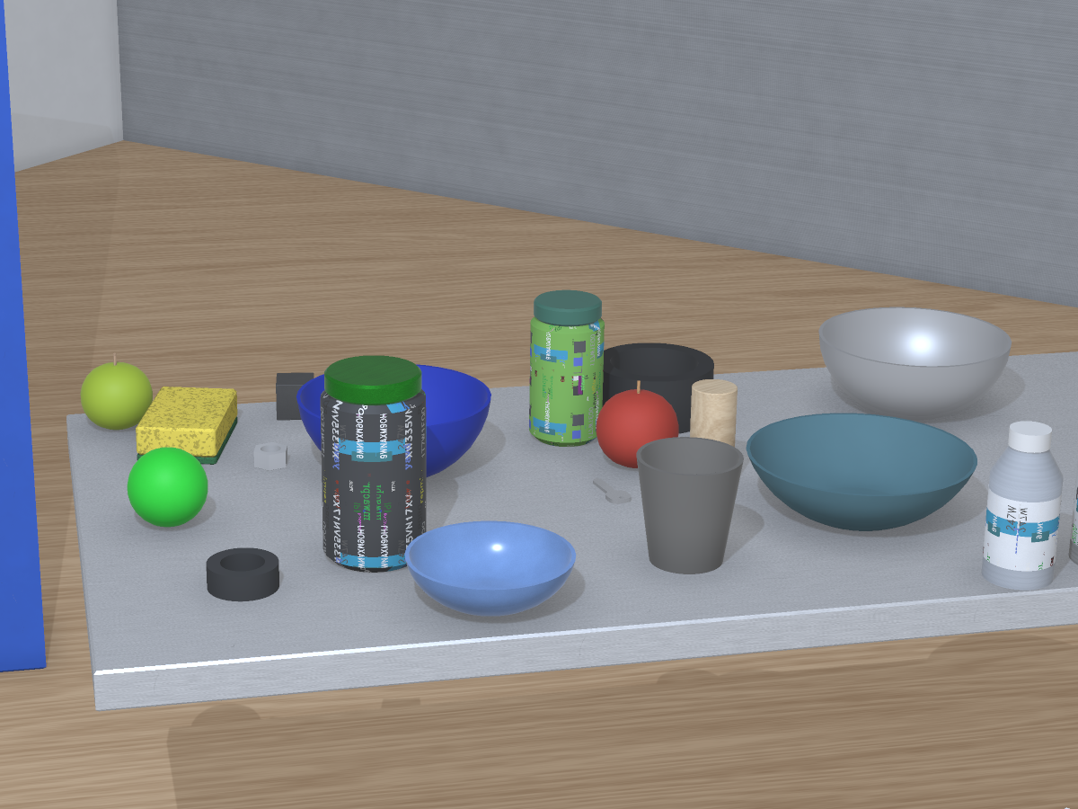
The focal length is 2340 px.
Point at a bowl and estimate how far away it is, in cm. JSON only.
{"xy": [861, 468], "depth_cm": 188.0}
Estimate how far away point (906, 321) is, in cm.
211.3
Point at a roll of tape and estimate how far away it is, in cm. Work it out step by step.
Position in the image: (242, 574)
Opposite edges: (207, 574), (278, 574)
Span in pixels = 278 − 207 = 71 px
Physical span ≈ 5.1 cm
Depth = focal length × physical span ÷ span in pixels = 2340 × 5.1 ÷ 71 = 168.1 cm
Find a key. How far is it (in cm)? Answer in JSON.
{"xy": [612, 493], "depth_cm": 184.8}
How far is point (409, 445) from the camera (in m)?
1.678
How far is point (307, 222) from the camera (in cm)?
507.6
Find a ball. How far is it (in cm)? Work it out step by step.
Position in the image: (167, 486)
Opposite edges: (139, 515), (196, 458)
Span in pixels = √((196 − 139)² + (515 − 458)²) = 81 px
Physical span ≈ 5.9 cm
Depth = focal length × physical span ÷ span in pixels = 2340 × 5.9 ÷ 81 = 170.4 cm
